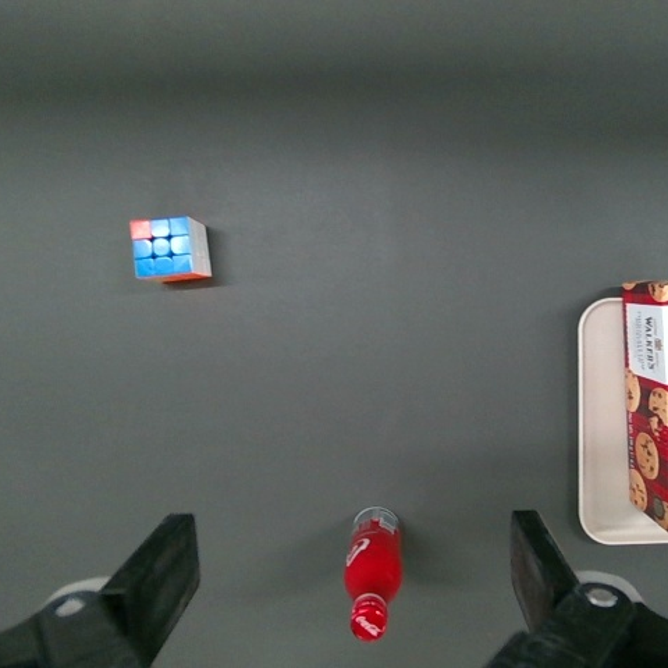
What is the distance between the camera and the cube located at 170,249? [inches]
20 inches

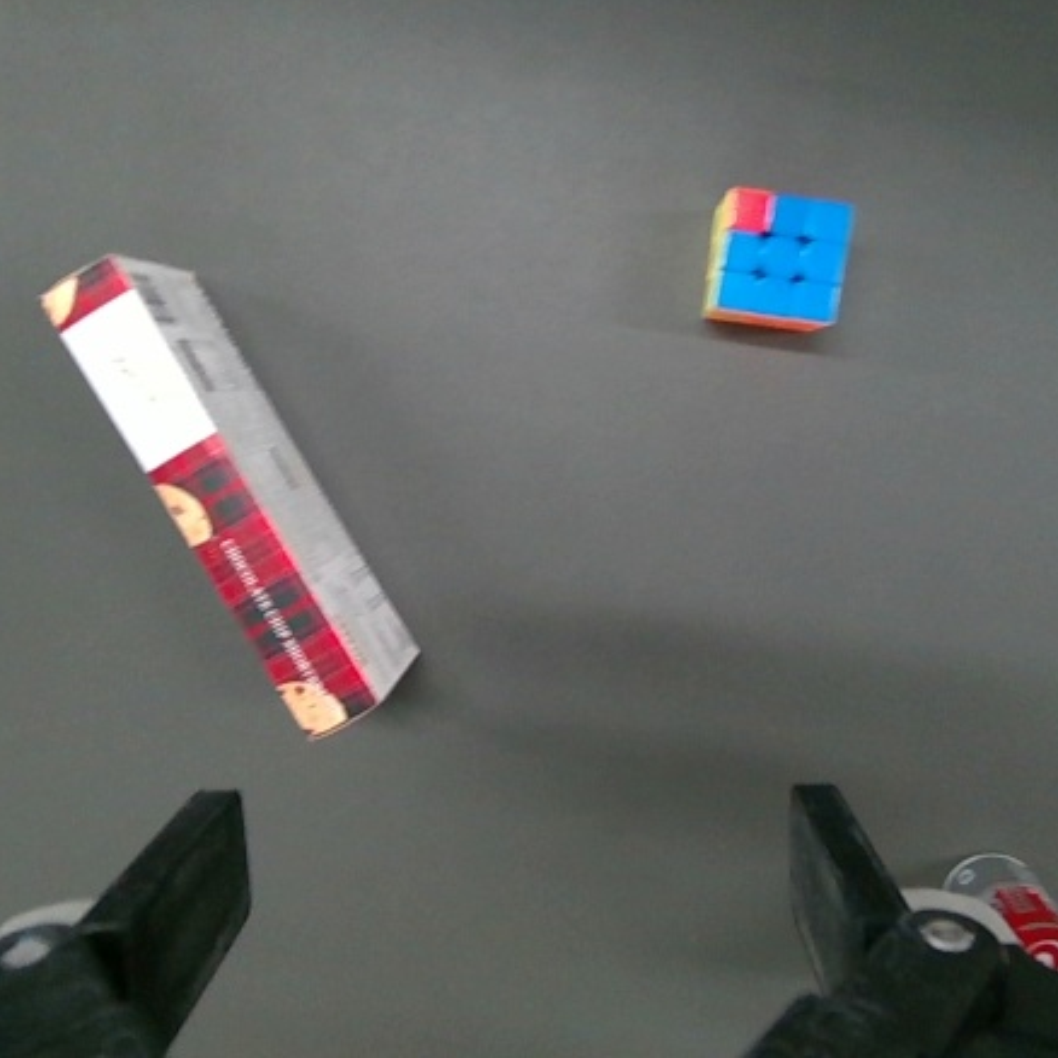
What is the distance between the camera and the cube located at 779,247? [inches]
17 inches

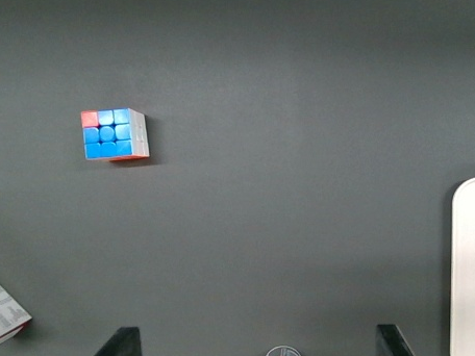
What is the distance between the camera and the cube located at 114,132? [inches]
18 inches

